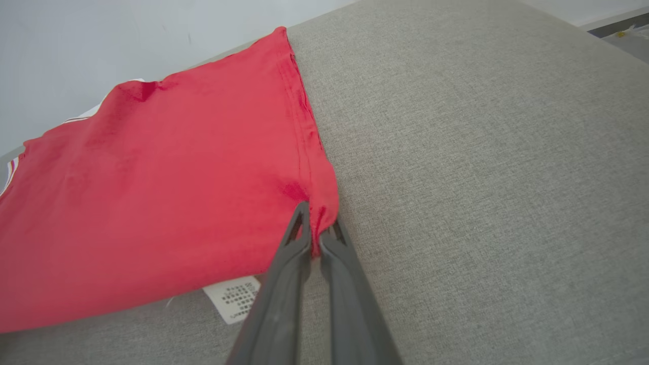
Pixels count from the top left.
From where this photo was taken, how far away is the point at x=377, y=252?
146 millimeters
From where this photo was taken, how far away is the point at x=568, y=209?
132 millimeters
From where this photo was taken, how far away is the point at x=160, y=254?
155 millimeters
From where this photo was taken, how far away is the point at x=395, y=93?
208 millimeters
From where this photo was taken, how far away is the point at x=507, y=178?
149 millimeters
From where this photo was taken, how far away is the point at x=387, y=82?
218 millimeters
